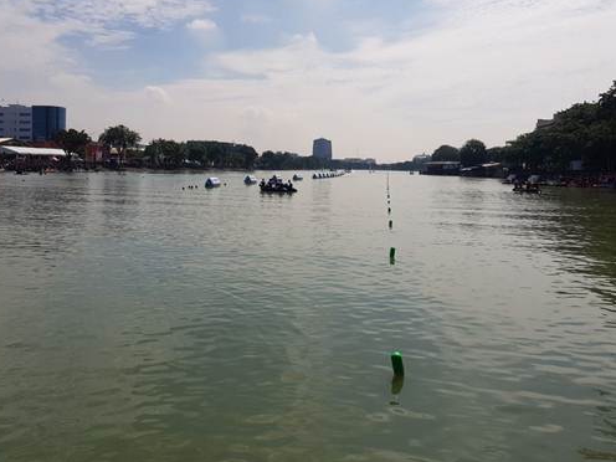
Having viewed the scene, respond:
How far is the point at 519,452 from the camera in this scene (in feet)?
32.2

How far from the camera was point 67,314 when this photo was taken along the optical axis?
17.7 meters

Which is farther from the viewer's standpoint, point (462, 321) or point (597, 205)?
point (597, 205)

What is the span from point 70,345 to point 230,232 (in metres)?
25.7

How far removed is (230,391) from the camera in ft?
40.1

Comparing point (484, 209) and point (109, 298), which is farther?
point (484, 209)

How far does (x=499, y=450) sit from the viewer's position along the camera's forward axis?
32.4 ft

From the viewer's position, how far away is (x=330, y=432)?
1047cm

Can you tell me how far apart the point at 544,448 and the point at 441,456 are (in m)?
1.84

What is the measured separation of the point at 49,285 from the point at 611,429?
1867cm

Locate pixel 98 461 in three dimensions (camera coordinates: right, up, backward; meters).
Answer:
(-3.29, -3.62, -9.32)

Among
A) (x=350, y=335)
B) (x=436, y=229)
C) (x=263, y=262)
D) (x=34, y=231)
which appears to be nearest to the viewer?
(x=350, y=335)

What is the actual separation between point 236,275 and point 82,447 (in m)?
15.0

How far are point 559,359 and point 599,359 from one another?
102cm

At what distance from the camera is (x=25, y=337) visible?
15496 mm

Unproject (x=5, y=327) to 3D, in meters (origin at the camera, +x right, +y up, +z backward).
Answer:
(-8.28, -2.64, -16.32)

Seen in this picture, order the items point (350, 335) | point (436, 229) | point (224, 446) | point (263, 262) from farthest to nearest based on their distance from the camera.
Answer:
point (436, 229)
point (263, 262)
point (350, 335)
point (224, 446)

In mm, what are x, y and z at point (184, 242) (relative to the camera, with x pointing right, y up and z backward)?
(-7207, -694, -34652)

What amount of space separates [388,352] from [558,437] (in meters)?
5.21

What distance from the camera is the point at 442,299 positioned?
823 inches

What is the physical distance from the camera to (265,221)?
49422mm

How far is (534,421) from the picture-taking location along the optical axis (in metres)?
11.0

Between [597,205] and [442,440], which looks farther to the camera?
[597,205]
